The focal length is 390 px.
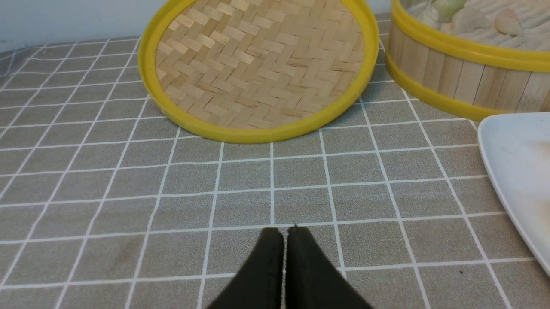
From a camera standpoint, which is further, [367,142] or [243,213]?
[367,142]

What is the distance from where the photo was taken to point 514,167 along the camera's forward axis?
12.18 inches

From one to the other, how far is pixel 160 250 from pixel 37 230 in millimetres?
107

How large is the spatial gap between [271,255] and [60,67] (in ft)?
1.763

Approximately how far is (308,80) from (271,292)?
0.356 m

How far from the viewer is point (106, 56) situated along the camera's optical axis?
21.36 inches

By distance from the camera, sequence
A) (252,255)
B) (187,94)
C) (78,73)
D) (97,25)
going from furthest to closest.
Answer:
(97,25)
(78,73)
(187,94)
(252,255)

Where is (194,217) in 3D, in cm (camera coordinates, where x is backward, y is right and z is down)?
(-30.6, -6.4, 4.6)

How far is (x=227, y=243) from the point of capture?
28.5 cm

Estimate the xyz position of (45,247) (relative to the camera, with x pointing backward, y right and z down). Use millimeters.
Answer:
(-295, -174, 67)

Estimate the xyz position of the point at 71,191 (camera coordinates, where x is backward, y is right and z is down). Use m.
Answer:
(-0.339, -0.179, 0.028)

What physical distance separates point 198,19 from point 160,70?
0.103m

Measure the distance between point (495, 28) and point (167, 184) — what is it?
0.389 meters

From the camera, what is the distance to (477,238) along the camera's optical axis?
27.3cm

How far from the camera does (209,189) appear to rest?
1.080 ft

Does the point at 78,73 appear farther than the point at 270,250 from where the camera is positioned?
Yes

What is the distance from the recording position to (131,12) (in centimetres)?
58.2

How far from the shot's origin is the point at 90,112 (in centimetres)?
43.5

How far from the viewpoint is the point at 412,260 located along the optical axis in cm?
26.4

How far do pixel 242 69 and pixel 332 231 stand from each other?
0.770 feet

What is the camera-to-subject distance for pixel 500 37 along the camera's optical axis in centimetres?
41.7

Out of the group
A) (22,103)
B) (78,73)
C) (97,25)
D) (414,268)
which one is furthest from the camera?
(97,25)
